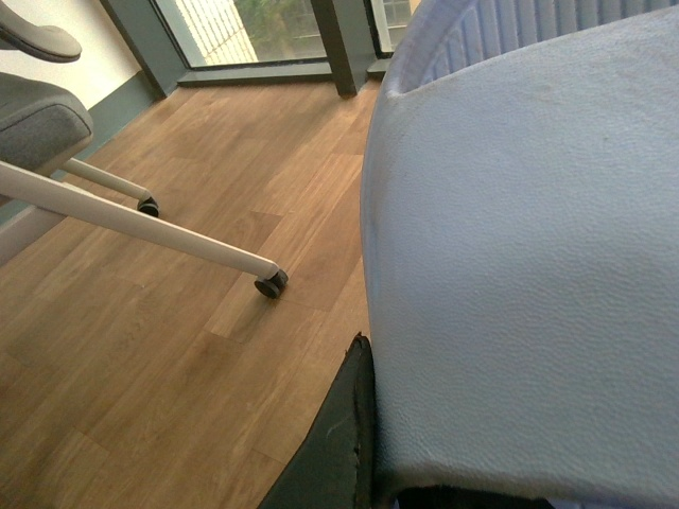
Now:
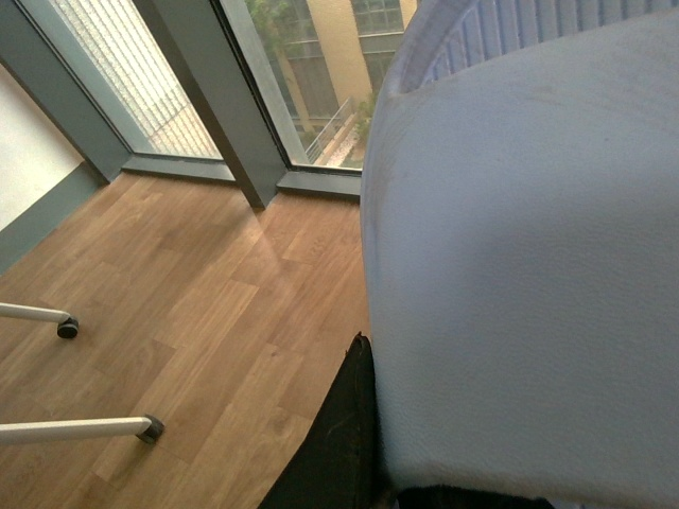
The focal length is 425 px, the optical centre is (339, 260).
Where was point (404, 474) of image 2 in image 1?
on the gripper
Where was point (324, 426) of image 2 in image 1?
on the gripper
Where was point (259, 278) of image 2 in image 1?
hidden
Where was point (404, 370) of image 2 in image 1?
on the gripper
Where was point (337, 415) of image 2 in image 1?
on the gripper
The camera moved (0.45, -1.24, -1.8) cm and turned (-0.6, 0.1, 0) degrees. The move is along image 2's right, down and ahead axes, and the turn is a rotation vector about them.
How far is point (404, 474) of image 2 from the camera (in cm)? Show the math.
Match in image 1: it moves with the camera, so can't triangulate
Estimated depth ~ 6.8 cm
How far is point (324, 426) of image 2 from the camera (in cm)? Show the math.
Match in image 1: it moves with the camera, so can't triangulate
Estimated depth ~ 6.8 cm
